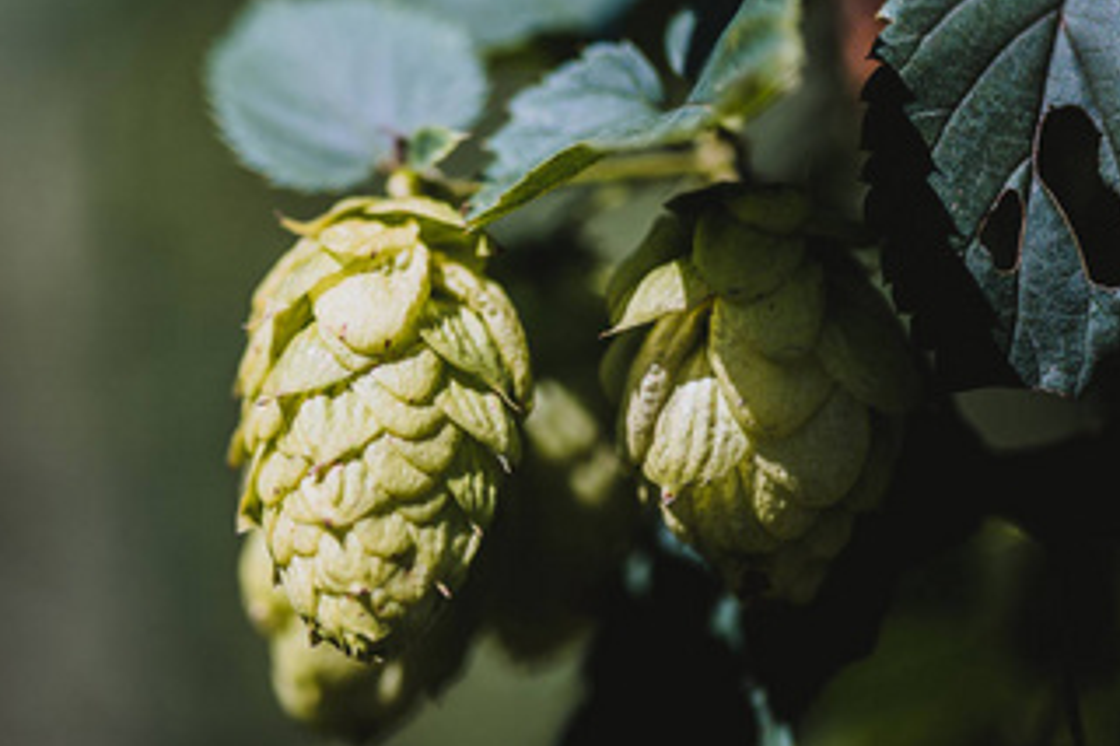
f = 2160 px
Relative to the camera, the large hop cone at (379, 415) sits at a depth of 20.9 centimetres.
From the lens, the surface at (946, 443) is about 22.8 centimetres away.
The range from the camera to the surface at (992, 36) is 21.1 centimetres.
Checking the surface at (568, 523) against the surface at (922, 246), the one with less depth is the surface at (922, 246).
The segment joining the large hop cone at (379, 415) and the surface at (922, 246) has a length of 5.4 centimetres.
